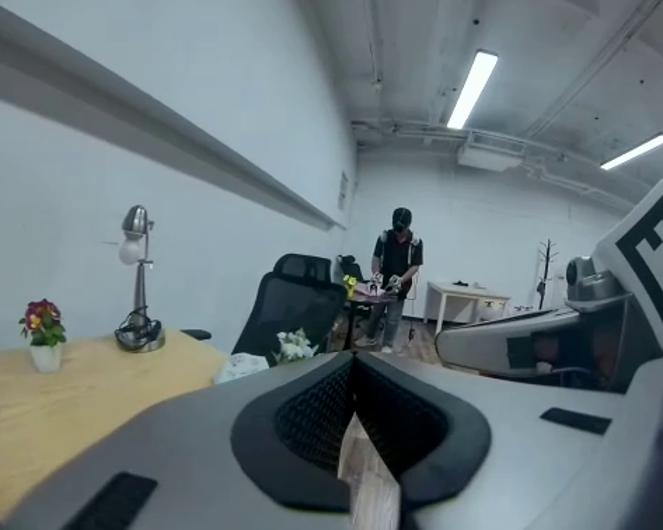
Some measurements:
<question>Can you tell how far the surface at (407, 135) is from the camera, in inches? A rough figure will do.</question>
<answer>I'd estimate 118 in.</answer>
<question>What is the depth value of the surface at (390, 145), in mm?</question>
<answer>Estimated at 3541 mm.</answer>
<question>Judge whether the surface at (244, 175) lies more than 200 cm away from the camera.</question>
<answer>Nope</answer>
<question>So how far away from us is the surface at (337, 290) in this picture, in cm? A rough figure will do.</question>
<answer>Looks like 113 cm.</answer>
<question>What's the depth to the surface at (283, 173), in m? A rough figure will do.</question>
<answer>It's 1.44 m away.</answer>
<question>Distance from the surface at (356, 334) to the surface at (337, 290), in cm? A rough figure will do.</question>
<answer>It's about 180 cm.</answer>
